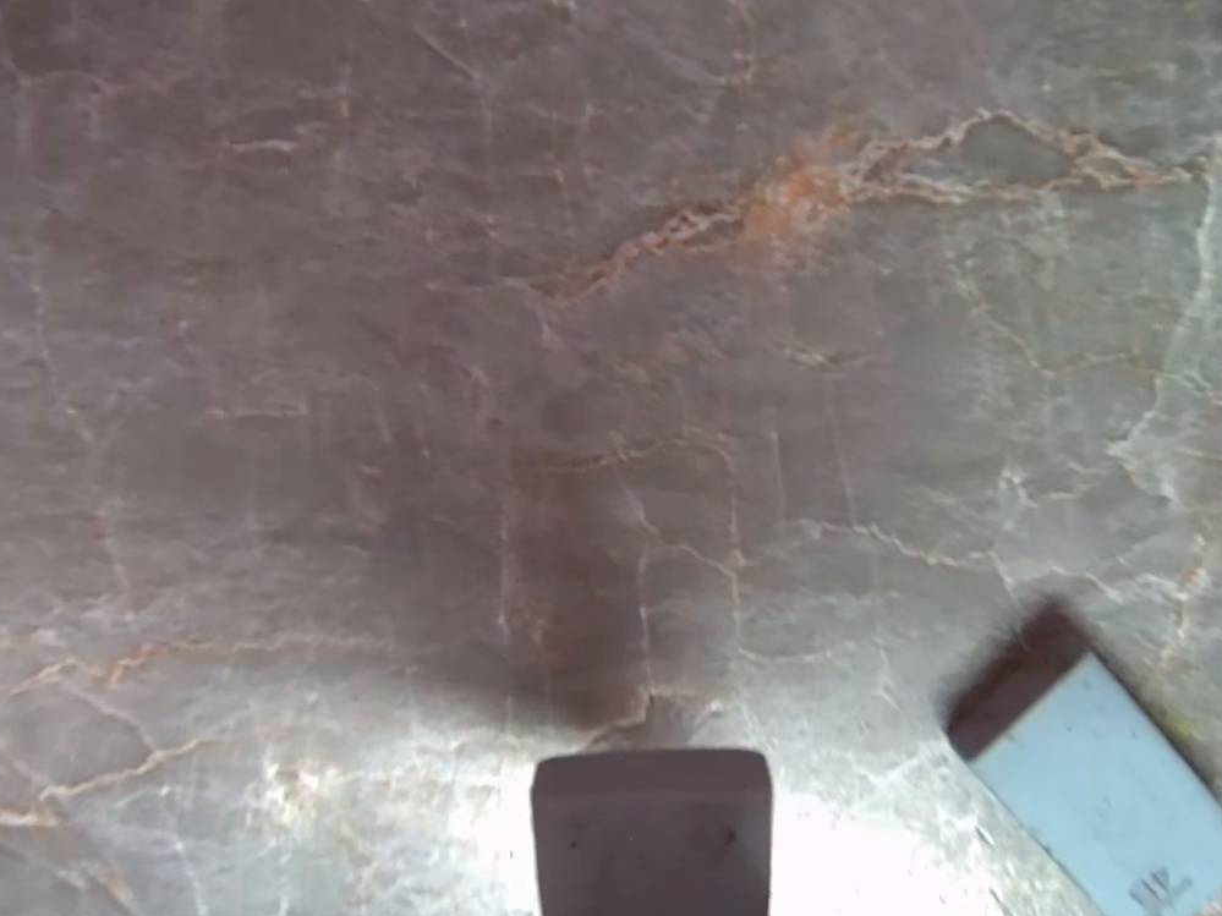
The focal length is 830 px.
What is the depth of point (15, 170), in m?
0.11
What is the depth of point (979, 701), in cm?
13.3
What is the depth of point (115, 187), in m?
0.11
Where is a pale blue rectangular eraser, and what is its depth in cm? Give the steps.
Location: (1094, 779)
Opposite edges: (1057, 859), (1176, 752)
Size in the image = √((1176 - 1057)² + (859 - 752)²) = 160 px
Actual size ≈ 2.4 cm
Depth = focal length × actual size / size in the image = 830 × 2.4 / 160 = 12.4 cm
